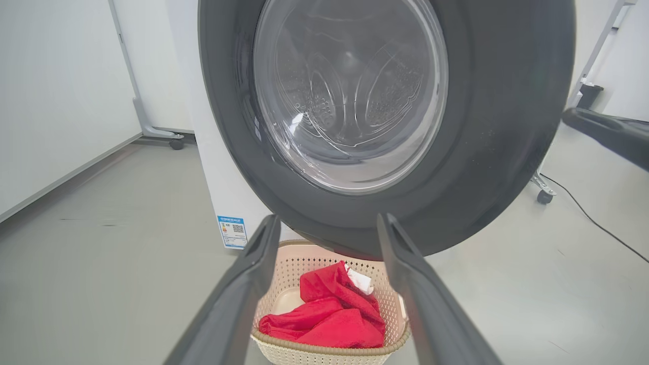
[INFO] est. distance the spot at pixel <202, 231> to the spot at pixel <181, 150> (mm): 508
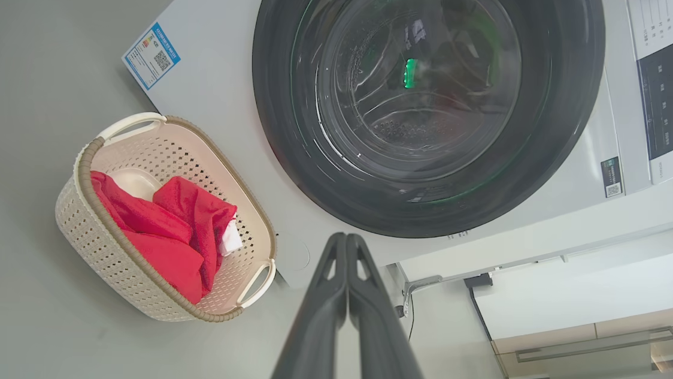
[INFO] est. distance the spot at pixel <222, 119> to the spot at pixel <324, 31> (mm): 224
